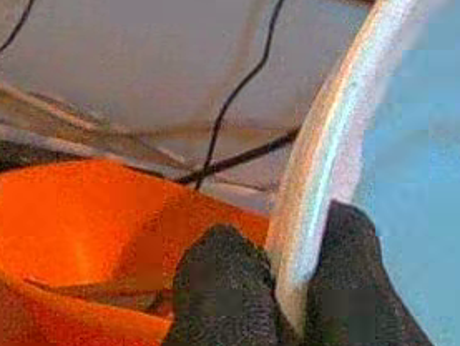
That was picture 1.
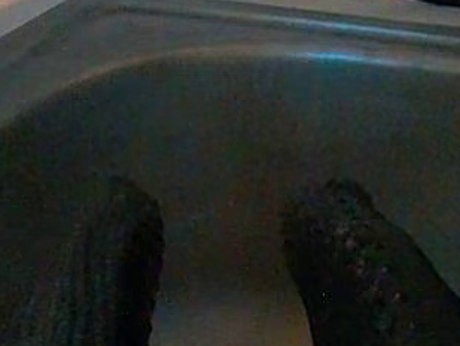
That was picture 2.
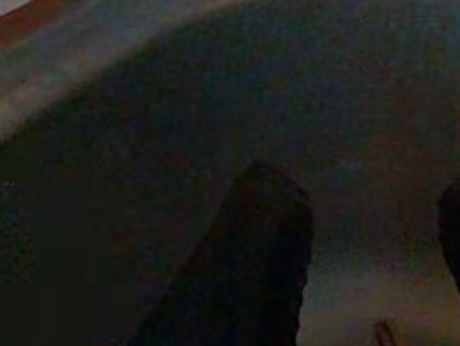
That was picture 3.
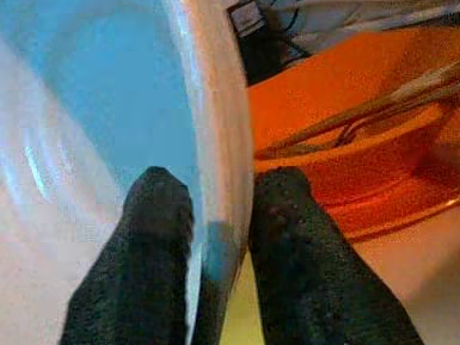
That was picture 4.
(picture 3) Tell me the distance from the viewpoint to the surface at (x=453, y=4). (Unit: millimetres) Roughly 223 millimeters from the viewpoint.
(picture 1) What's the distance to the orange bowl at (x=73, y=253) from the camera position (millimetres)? It's 352 millimeters away.
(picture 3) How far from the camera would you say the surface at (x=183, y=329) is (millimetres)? 66 millimeters, roughly.
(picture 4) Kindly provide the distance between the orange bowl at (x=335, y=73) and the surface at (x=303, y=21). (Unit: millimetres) I get 269 millimeters.
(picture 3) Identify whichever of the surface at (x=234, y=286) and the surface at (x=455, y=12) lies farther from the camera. the surface at (x=455, y=12)
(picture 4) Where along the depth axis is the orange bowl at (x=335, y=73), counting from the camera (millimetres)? It's about 359 millimeters away.
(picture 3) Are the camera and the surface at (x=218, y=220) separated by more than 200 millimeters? no
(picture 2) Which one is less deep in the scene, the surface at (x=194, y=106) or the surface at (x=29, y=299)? The surface at (x=29, y=299) is closer to the camera.
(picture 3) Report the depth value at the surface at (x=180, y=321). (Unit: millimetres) Estimated at 67 millimeters.
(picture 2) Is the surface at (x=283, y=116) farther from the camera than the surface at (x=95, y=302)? yes
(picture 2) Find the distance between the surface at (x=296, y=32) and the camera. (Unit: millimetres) 275 millimeters from the camera.
